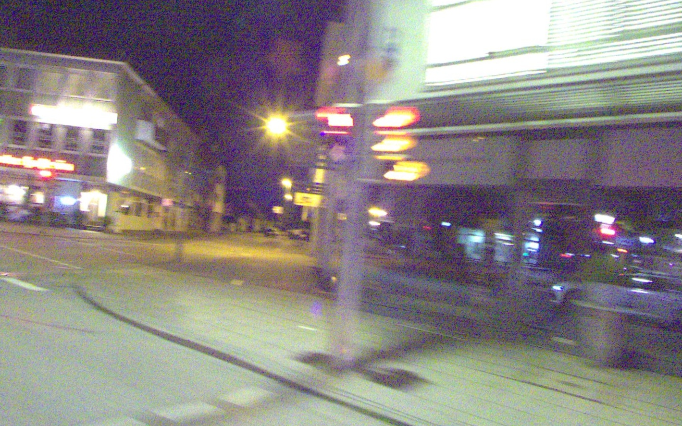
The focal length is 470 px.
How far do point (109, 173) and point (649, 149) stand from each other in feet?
92.3

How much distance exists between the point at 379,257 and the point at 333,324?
8033 mm

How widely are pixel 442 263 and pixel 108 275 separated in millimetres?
8390

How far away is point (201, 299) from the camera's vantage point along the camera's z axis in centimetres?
896

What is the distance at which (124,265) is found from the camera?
13763mm

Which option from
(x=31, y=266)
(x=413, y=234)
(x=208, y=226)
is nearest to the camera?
(x=31, y=266)

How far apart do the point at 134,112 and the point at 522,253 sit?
1184 inches

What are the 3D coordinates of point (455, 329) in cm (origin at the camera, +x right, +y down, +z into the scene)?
(203, 200, 849)

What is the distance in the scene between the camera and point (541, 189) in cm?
793

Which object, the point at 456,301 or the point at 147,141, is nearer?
the point at 456,301

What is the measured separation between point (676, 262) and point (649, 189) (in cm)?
104

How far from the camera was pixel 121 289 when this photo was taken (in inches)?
354

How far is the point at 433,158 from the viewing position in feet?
29.8

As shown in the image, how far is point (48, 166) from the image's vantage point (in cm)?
2800

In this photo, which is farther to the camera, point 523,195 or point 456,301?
point 456,301

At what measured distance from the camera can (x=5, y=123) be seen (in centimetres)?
2786

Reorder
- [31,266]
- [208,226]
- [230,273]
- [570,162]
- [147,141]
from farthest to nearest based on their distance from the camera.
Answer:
[208,226] > [147,141] > [230,273] > [31,266] > [570,162]

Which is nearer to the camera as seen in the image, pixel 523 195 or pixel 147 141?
pixel 523 195

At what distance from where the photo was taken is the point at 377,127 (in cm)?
536

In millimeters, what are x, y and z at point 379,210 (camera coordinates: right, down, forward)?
(797, -51, 10153)

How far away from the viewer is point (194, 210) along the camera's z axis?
57631 millimetres

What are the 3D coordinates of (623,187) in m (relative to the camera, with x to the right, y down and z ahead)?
(4.13, -0.35, 7.31)

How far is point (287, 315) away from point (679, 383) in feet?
18.6
